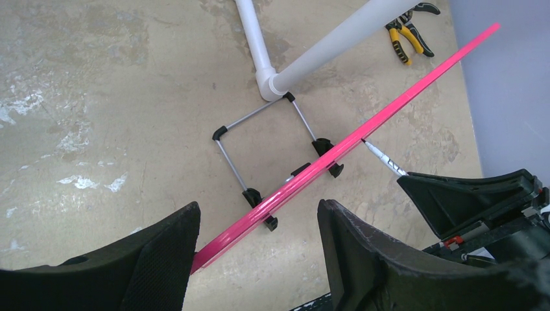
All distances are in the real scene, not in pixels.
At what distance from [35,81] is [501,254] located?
0.55 meters

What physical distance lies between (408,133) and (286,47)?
1.043ft

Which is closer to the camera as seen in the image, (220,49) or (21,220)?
(21,220)

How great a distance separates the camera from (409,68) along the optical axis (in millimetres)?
611

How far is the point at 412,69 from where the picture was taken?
0.61 meters

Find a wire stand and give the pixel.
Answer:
(233, 164)

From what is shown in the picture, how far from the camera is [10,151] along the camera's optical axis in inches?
12.46

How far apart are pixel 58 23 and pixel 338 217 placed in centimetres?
42.5

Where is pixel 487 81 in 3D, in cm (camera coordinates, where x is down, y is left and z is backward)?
(-19.2, -52.6, -69.6)

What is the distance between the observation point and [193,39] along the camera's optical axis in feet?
1.36

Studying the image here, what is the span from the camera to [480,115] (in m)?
0.72

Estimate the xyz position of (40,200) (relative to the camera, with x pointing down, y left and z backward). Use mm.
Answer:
(50, 281, -324)

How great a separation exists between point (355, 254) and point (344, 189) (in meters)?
0.42

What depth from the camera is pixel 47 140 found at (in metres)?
0.33

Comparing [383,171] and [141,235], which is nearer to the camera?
[141,235]

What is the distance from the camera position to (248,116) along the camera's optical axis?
0.44 metres

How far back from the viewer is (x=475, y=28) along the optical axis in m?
0.70

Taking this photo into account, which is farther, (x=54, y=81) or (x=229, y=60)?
(x=229, y=60)
